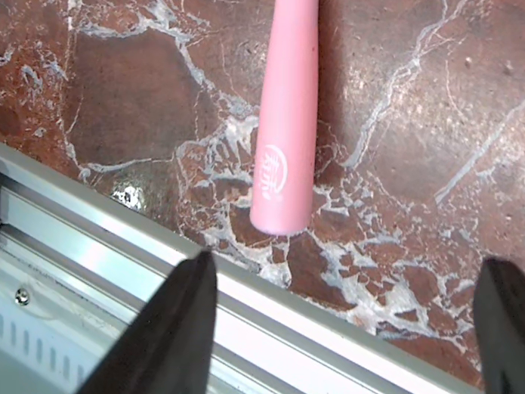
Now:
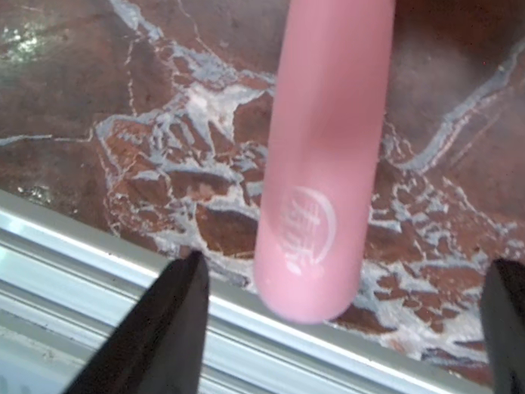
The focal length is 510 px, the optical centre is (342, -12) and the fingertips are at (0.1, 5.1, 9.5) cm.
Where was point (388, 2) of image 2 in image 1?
[311, 48]
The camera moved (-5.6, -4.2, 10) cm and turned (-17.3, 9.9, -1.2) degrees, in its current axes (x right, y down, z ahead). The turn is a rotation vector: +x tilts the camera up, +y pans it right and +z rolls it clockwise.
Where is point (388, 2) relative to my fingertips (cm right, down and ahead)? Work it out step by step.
In image 1: (311, 48)
Lens distortion: small
Corrected for the turn = (311, 48) rotated by (17.3, -9.9, 1.2) degrees = (220, -110)
Shift in x = 220 - 388 = -168 px
Pixels from centre = 220 - 342 = -122 px
Depth = (focal length * move right - pixels from centre * move ahead) / shift = (510 * (-5.6) - (-122) * 10) / (-168) = (-2856 - (-1220)) / (-168) = -1636 / (-168) = 9.7 cm
Right of the camera = (x - centre x) * depth / focal length = (388 - 342) * 9.7 / 510 = 0.9 cm
Down from the camera = (y - centre y) * depth / focal length = (2 - (-12)) * 9.7 / 510 = 0.3 cm
Offset = (right, down, depth) - fingertips = (0.9, 0.3, 9.7) - (0.1, 5.1, 9.5) = (0.8, -4.8, 0.2) cm
Between the fingers? no
